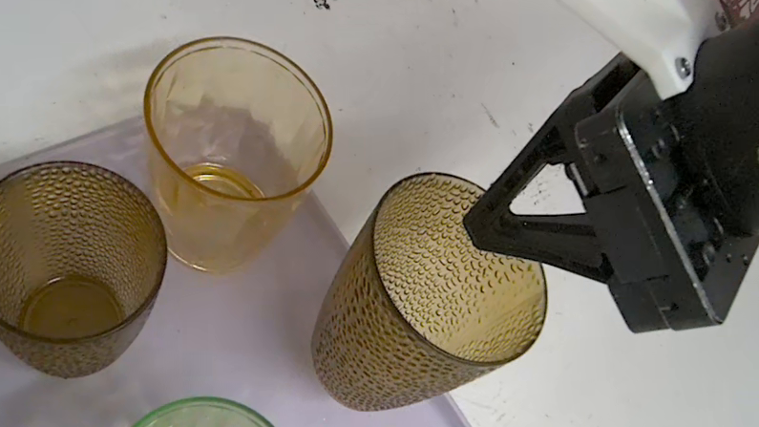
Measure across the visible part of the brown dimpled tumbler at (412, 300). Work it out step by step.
Physical span ≈ 6.6 cm
Edge pixels: (360, 233), (472, 379)
Span in the image = √((472 − 360)² + (379 − 233)²) = 184 px
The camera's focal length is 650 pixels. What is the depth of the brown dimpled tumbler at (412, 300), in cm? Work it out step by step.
Distance from the camera = focal length × physical span / span in the image = 650 × 6.6 / 184 = 23.3 cm
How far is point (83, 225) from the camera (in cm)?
29.4
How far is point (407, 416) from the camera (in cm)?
34.8
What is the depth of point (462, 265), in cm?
29.2
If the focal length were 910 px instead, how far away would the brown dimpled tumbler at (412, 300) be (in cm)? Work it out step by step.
Distance from the camera = focal length × physical span / span in the image = 910 × 6.6 / 184 = 32.6 cm
